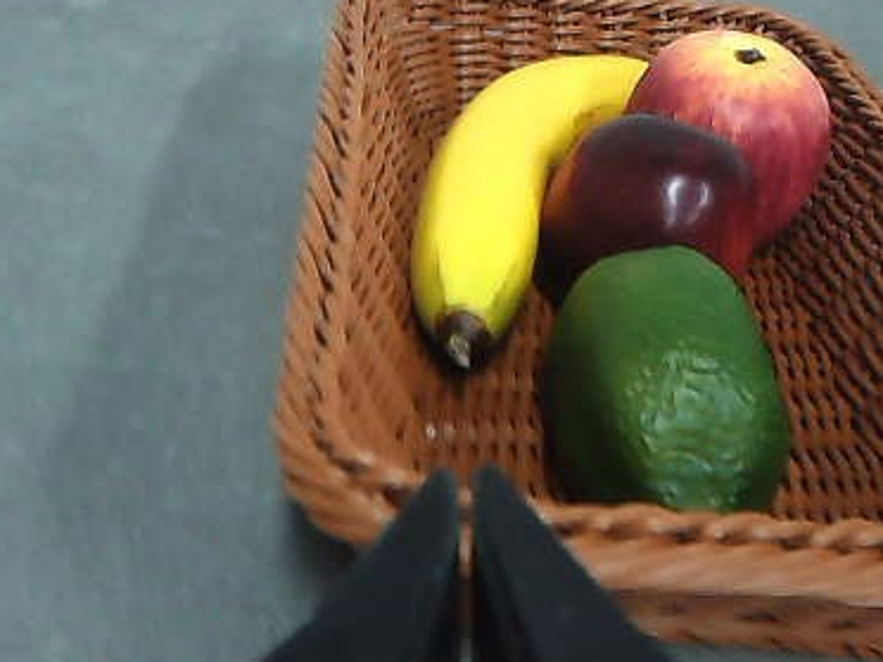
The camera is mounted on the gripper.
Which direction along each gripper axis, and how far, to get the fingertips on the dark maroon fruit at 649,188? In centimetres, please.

5.1 cm right, 2.3 cm down and 19.0 cm forward

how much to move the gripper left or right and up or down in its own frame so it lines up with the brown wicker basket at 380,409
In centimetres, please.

2.2 cm left and 5.9 cm down

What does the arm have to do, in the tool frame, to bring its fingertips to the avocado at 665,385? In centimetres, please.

4.4 cm right, 4.5 cm down and 11.1 cm forward

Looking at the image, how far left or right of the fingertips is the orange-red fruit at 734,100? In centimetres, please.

8.4 cm right

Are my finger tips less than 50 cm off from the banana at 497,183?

yes

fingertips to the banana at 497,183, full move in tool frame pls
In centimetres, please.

0.8 cm right, 2.7 cm down and 20.6 cm forward

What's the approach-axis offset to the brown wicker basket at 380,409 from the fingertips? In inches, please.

4.9 in

